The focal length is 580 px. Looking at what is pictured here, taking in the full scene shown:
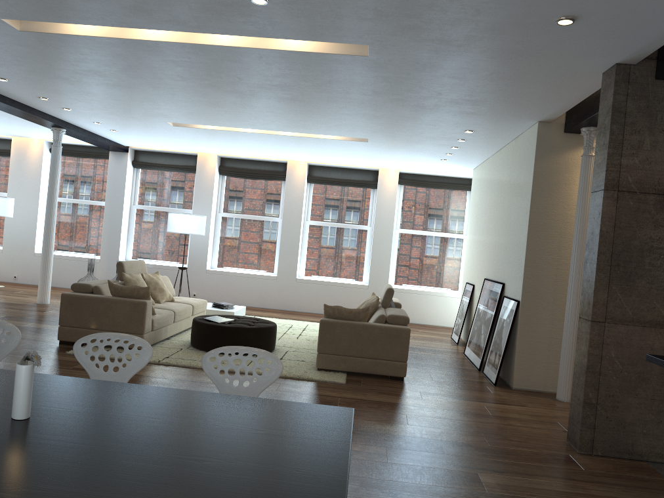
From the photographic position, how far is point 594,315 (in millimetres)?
4443

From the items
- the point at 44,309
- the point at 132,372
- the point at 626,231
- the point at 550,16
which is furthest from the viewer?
the point at 44,309

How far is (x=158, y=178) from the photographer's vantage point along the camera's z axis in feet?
40.1

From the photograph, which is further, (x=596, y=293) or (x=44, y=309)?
(x=44, y=309)

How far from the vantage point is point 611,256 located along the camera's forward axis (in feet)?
14.6

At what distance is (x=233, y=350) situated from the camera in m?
3.09

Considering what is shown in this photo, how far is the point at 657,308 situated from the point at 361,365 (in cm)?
301

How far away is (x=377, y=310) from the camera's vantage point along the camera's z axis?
713cm

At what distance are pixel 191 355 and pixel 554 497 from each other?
4.24 m

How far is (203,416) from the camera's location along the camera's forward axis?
7.19 ft

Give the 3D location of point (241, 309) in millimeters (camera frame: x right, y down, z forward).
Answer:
(-1543, 1025, 9875)

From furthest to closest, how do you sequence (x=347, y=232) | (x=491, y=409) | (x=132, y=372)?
(x=347, y=232) > (x=491, y=409) > (x=132, y=372)

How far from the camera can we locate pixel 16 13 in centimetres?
457

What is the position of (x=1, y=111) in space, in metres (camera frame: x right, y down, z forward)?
(-5.12, -2.13, 9.01)

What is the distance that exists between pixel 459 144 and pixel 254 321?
377cm

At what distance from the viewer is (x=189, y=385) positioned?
5378 millimetres

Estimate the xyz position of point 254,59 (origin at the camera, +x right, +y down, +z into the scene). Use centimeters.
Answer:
(-69, -169, 518)

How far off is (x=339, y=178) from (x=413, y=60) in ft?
23.3

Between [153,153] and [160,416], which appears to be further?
[153,153]

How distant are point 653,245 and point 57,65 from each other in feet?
19.1

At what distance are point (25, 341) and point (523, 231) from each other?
19.0 feet

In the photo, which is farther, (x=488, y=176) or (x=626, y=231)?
(x=488, y=176)

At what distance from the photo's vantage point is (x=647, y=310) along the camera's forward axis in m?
4.42
